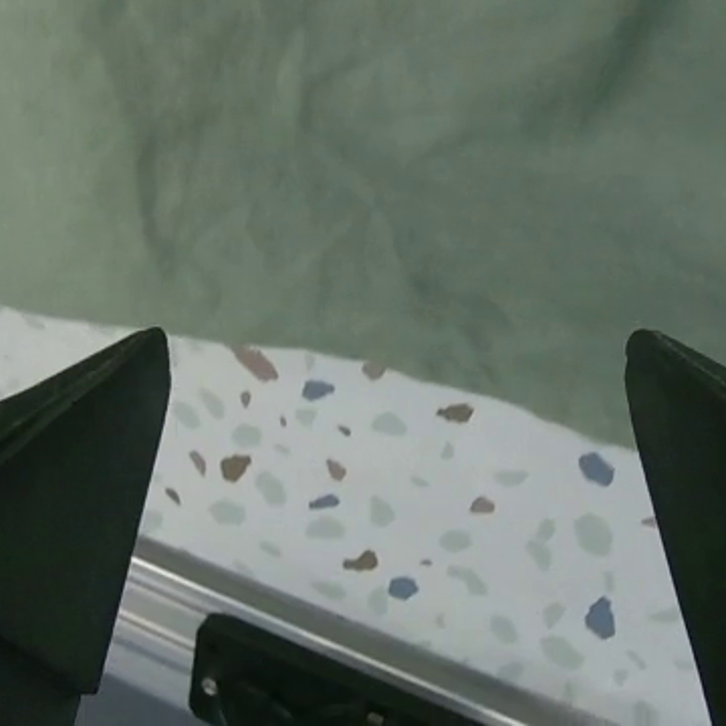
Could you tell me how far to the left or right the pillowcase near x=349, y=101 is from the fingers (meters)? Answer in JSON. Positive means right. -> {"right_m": -0.016}
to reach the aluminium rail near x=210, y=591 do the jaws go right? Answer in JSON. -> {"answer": false}
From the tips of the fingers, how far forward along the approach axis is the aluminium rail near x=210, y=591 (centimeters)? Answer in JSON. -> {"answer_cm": 4.3}
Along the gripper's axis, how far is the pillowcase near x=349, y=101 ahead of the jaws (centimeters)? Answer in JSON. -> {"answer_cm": 12.4}
